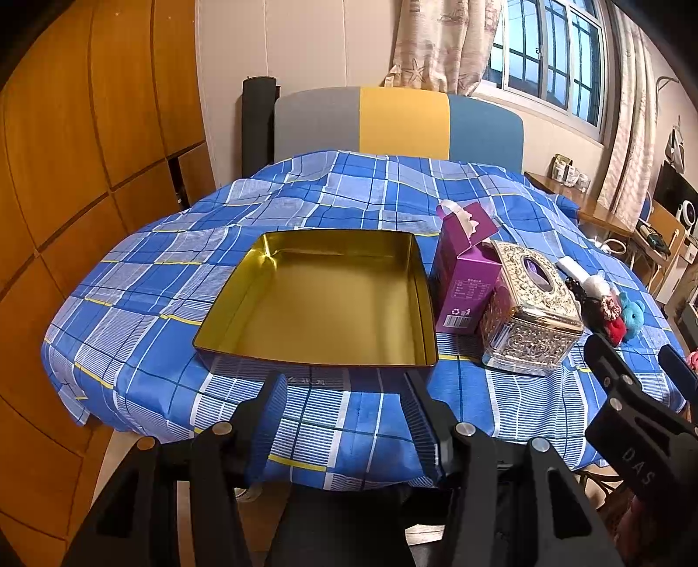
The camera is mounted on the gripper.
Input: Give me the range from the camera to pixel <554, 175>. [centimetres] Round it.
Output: 116 cm
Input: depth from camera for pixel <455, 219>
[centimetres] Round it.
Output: 32 cm
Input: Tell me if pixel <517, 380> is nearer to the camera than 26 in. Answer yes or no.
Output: yes
